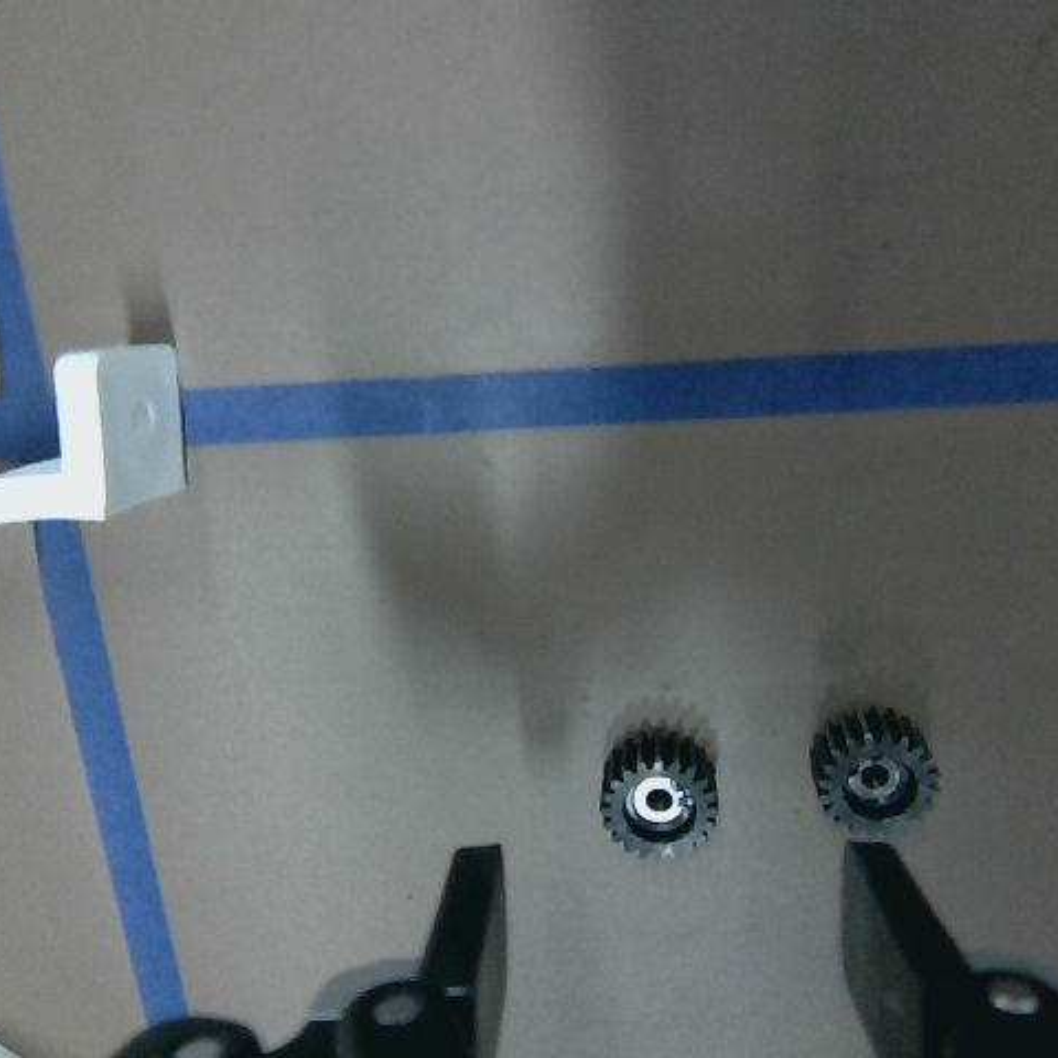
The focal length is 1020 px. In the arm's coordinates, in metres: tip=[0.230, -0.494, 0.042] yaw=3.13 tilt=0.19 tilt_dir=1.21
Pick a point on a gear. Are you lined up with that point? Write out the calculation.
Gear: at (873, 765)
Going straight down, the gripper lands at: (669, 768)
Offset right in the image ≈ 0.040 m
Offset up in the image ≈ 0.000 m
Image right, in the arm's axes = (cos(yaw), sin(yaw)) = (cos(3.13), sin(3.13)) = (-1.000, 0.012)
Image up, in the arm's axes = (-sin(yaw), cos(yaw)) = (-0.012, -1.000)
Move = offset right · image right + offset up · image up = 0.040 · (-1.000, 0.012) + 0.000 · (-0.012, -1.000) = (-0.040, 0.000) m
Goal = tip + move = (0.230, -0.494) + (-0.040, 0.000) = (0.190, -0.494) m
Distance to move = √((-0.040)² + 0.000²) = 0.040 m
Lined up (within 0.02 m)? 0.040 ≥ 0.02, so no
